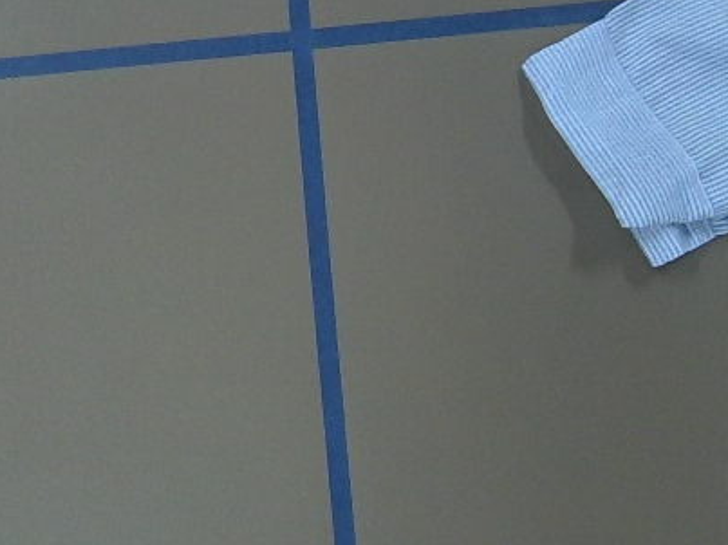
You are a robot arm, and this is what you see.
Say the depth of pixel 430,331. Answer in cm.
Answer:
39.9 cm
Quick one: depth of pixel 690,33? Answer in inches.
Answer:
15.6 in
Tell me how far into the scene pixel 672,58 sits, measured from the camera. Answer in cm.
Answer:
39.8 cm
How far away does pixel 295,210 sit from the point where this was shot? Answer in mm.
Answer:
399 mm
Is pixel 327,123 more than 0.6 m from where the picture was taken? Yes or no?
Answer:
No
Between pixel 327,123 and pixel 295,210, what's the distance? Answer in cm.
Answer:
4.4 cm
